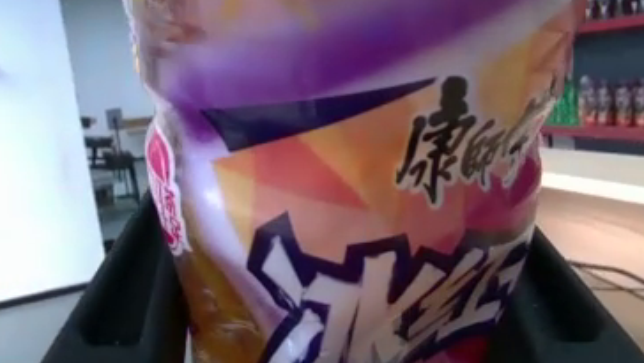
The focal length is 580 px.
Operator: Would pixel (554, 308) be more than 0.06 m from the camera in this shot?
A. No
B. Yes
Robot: B
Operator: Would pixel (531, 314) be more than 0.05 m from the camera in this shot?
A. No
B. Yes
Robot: B
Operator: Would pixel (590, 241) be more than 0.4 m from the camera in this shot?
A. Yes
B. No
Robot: A
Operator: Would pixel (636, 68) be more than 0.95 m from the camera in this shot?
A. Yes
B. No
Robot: A
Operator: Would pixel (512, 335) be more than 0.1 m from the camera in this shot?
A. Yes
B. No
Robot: B
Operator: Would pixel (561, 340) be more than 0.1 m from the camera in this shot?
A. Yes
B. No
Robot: B
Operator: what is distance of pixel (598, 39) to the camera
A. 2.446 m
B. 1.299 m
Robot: A
